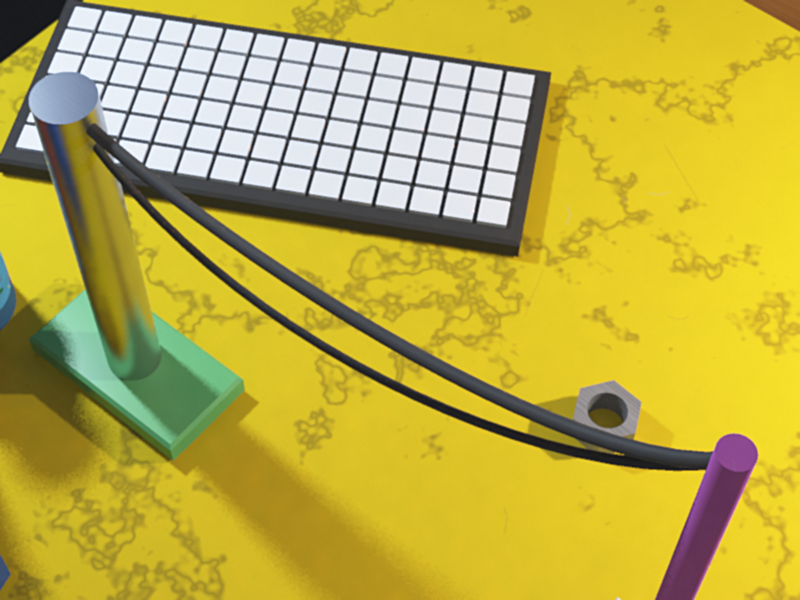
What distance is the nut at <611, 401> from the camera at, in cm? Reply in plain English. I'd estimate 77.5 cm.
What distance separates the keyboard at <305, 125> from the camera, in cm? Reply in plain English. About 86.4 cm.
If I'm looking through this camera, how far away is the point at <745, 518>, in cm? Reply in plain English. Approximately 74.9 cm.
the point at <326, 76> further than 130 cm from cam no
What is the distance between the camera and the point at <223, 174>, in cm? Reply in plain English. Estimated at 84.4 cm.
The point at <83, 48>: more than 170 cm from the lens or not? no
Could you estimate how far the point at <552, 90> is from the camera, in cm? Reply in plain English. Looks like 90.2 cm.
